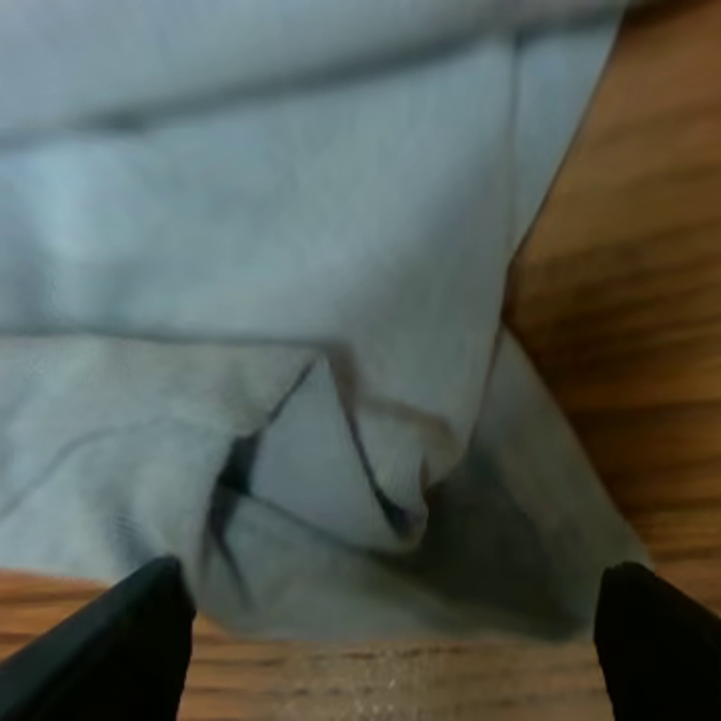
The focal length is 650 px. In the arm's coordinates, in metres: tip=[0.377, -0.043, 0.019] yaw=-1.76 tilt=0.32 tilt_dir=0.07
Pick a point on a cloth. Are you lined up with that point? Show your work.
Cloth: at (147, 217)
Going straight down, the gripper lands at: (404, 529)
Error right in the picture ≈ -0.049 m
Error up in the picture ≈ 0.057 m
Picture right, in the arm's axes = (cos(yaw), sin(yaw)) = (cos(-1.76), sin(-1.76)) = (-0.188, -0.982)
Picture up, in the arm's axes = (-sin(yaw), cos(yaw)) = (0.982, -0.188)
Move = error right · picture right + error up · picture up = -0.049 · (-0.188, -0.982) + 0.057 · (0.982, -0.188) = (0.065, 0.037) m
Goal = tip + move = (0.377, -0.043) + (0.065, 0.037) = (0.442, -0.006) m
Length of the move = √(0.065² + 0.037²) = 0.075 m
Lined up (within 0.02 m)? 0.075 ≥ 0.02, so no
